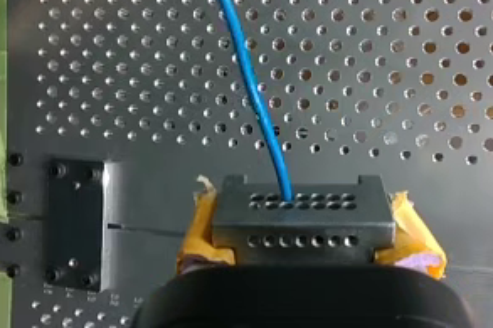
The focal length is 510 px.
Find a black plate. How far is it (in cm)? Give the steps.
Location: (78, 222)
Edges: (71, 286), (75, 160)
Apparent size = √((75 − 71)² + (286 − 160)²) = 126 px
Real size ≈ 9.7 cm
Depth = focal length × real size ÷ apparent size = 510 × 9.7 ÷ 126 = 39.3 cm
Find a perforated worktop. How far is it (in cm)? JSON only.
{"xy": [456, 51], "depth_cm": 31.9}
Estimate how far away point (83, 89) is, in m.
0.387
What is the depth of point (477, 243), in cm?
32.0
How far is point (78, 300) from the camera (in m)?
0.395
